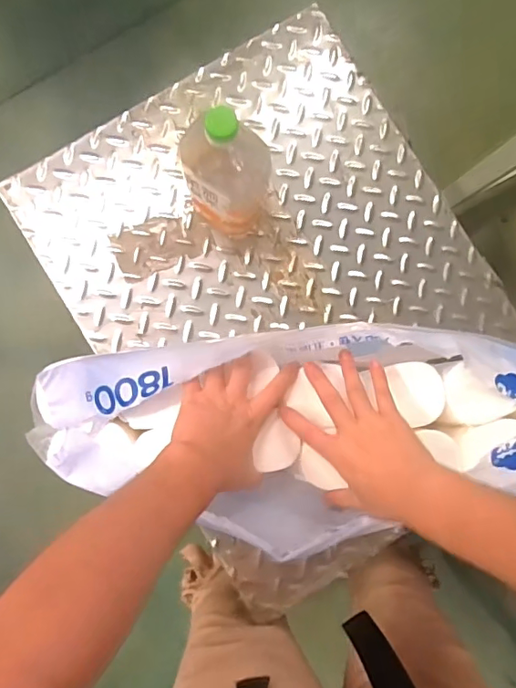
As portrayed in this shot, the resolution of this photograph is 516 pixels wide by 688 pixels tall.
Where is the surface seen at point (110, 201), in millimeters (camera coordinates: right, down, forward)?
(-195, -189, 683)

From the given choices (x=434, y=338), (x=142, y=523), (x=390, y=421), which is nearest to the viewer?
(x=142, y=523)

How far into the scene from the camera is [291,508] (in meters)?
0.573

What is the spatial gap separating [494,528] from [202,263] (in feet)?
1.503

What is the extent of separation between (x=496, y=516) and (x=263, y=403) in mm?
215

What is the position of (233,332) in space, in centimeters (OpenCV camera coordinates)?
(-3.1, -1.5, 66.8)

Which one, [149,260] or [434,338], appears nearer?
[434,338]

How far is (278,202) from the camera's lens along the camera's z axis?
680mm

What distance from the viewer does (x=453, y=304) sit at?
683 millimetres

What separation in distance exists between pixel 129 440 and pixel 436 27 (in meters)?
1.172

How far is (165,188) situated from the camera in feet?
2.225

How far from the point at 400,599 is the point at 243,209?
0.484 m

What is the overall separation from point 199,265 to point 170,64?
856 mm

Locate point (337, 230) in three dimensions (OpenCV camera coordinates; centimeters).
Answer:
(10.5, -14.9, 67.9)

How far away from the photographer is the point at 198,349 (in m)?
0.495

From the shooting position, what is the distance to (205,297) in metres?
0.670

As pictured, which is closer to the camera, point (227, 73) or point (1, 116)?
point (227, 73)

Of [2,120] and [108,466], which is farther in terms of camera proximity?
[2,120]

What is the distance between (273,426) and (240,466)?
0.217ft

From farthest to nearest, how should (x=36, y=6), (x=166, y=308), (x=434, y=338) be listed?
(x=36, y=6) > (x=166, y=308) > (x=434, y=338)

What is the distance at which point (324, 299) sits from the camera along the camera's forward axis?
671 mm

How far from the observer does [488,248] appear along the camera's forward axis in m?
1.204

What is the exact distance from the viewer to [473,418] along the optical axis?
1.693 feet
